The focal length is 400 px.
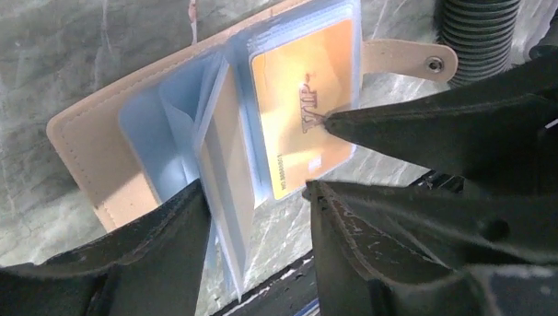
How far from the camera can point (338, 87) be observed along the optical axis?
19.6 cm

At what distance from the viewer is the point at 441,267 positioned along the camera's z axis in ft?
0.241

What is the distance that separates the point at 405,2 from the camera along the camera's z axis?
240 mm

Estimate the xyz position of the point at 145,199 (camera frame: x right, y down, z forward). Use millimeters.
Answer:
(-57, 18, 172)

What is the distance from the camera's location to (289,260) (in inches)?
11.28

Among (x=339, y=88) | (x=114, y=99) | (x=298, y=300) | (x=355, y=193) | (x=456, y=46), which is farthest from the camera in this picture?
(x=298, y=300)

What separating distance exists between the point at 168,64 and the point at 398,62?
0.136m

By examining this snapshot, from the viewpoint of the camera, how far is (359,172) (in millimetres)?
300

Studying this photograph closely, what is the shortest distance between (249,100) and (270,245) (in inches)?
4.79

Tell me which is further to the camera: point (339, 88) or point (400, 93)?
point (400, 93)

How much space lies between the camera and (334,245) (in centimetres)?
9.9

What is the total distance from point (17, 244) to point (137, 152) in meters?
0.053

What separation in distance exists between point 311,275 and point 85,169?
0.220 m

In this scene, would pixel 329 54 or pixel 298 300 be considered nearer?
pixel 329 54

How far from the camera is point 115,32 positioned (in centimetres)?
13.2

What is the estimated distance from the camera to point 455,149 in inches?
7.22

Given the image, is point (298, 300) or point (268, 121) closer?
point (268, 121)

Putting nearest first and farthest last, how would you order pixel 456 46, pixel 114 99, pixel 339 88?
pixel 114 99, pixel 339 88, pixel 456 46

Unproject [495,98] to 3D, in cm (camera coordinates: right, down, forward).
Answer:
(8.4, -2.3, 15.3)

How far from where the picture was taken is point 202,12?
0.493 feet

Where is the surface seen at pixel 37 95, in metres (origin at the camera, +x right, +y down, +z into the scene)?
(-0.077, -0.020, 0.124)

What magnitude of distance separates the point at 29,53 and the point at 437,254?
16.0 cm

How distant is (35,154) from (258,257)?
15.6 centimetres
